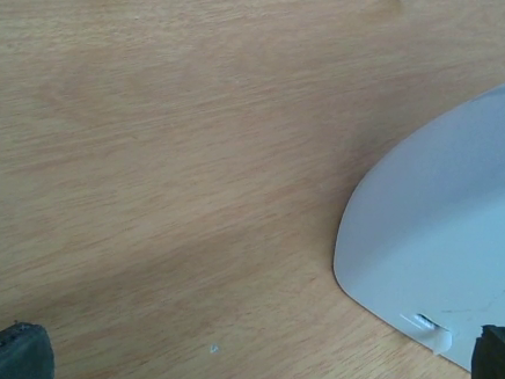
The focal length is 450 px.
With the camera turning rightward, would whatever is at the centre of the current view leave the shot earlier or later than the white metronome near x=492, y=218?
Earlier

Were the white metronome near x=492, y=218 moved across to the gripper's other side, would it appear right of the gripper in the image?
No

